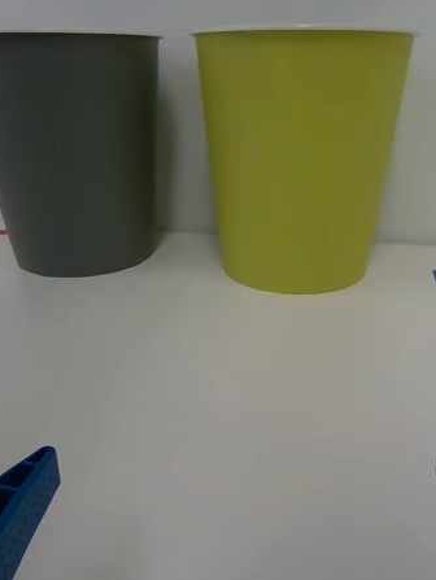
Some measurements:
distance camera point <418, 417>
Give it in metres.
about 0.317 metres
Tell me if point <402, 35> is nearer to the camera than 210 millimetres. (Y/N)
N
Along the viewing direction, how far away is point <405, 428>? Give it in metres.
about 0.307 metres
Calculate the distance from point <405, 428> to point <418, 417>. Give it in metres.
about 0.017 metres
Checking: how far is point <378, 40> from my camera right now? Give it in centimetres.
about 38.8 centimetres
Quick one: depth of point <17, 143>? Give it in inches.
about 18.9 inches
